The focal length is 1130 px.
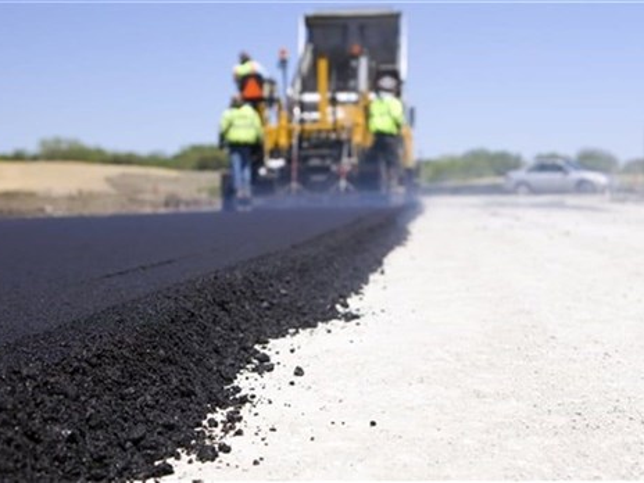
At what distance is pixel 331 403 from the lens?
5313 millimetres

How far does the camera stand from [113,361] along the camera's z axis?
15.8ft

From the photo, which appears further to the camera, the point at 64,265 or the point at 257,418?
the point at 64,265

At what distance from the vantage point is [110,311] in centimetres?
600

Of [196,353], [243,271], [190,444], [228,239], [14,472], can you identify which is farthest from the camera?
[228,239]

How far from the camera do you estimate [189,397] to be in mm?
4973

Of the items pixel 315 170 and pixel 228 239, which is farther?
pixel 315 170

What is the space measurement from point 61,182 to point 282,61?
1355 cm

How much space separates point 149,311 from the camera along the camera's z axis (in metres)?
5.91

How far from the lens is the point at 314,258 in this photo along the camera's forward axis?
10367 millimetres

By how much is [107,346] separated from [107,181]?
1237 inches

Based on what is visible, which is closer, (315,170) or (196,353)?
(196,353)

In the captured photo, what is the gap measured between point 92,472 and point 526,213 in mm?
23287

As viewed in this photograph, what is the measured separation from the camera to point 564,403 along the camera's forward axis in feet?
17.6

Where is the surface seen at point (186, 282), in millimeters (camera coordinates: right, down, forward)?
(-909, 275, 7602)

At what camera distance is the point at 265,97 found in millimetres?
22266

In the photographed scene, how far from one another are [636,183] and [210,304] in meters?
39.9

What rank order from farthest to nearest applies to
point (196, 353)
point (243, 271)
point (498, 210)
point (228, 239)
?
point (498, 210) > point (228, 239) > point (243, 271) > point (196, 353)

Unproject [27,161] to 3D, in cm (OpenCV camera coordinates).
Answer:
(-1098, -297, 4209)

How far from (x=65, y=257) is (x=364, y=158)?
14.0 m

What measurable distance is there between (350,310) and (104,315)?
2882mm

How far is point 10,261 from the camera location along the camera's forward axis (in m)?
9.69

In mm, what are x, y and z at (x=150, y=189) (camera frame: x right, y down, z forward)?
(-5385, -1635, 35531)
